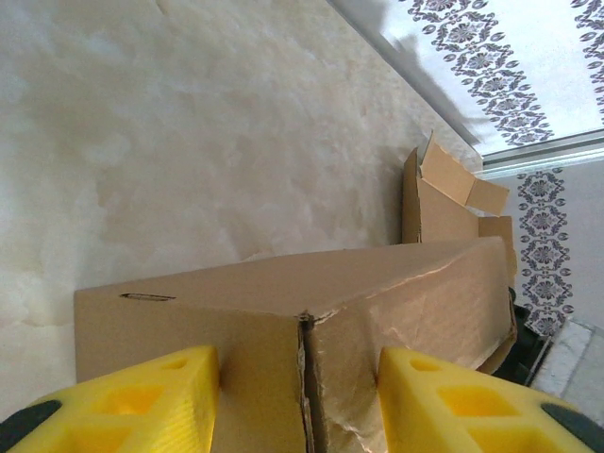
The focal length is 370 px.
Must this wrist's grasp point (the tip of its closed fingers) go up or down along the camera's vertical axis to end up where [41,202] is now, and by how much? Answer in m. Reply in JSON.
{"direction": "up", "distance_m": 0.047}

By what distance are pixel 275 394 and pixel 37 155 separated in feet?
0.540

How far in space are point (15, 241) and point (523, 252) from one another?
71.5 centimetres

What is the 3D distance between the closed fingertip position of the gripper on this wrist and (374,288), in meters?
0.028

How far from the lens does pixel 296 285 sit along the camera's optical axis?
0.119 meters

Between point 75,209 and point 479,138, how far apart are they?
0.651 meters

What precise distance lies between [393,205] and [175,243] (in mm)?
263

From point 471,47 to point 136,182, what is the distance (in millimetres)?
431

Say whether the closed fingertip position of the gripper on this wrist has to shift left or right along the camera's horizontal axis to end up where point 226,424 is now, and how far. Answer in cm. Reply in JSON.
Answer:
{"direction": "left", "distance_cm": 1.8}

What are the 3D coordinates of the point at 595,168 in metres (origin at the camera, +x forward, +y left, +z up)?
(0.604, -0.492, 0.101)

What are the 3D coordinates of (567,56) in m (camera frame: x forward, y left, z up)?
(0.446, -0.331, 0.211)

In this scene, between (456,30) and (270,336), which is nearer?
(270,336)

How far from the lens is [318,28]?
1.117 ft

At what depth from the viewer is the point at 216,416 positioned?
0.097m

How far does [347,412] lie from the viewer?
0.085 meters

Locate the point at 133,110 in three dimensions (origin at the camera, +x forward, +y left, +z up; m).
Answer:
(0.208, 0.092, 0.067)

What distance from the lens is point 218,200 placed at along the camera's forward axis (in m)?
0.244

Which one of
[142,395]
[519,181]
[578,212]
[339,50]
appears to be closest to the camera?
[142,395]

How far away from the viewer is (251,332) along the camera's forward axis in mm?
87

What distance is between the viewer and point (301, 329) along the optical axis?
0.253ft

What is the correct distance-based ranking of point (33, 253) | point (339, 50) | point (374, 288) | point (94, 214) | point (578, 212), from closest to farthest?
1. point (374, 288)
2. point (33, 253)
3. point (94, 214)
4. point (339, 50)
5. point (578, 212)

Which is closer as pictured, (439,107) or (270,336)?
(270,336)

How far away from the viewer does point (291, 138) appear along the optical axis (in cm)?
30.0

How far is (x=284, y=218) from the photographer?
0.939ft

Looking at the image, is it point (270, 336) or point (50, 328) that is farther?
point (50, 328)

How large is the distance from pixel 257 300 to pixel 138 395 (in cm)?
3.8

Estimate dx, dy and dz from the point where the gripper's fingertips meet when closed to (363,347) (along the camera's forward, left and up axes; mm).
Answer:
(-3, -16, 5)
